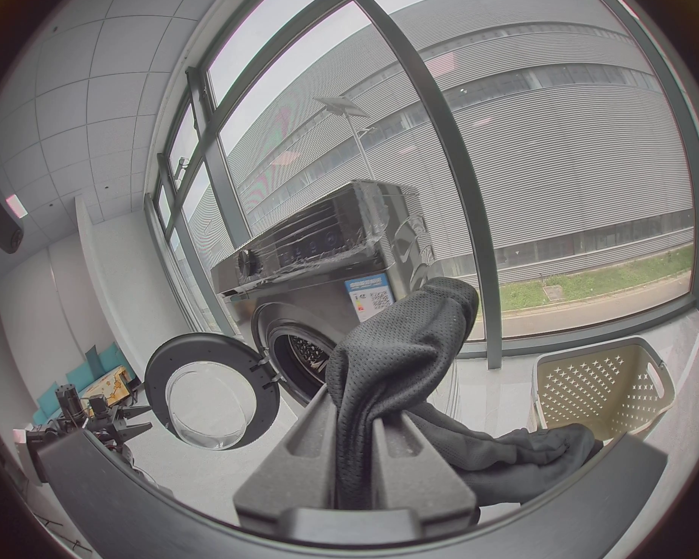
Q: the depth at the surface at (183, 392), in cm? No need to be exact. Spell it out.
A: forty-four centimetres
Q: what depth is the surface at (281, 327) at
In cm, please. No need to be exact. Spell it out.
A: forty-six centimetres
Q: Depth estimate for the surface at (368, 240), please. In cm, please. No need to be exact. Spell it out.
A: twenty-four centimetres
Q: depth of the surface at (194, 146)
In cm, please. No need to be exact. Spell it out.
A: one hundred forty-one centimetres
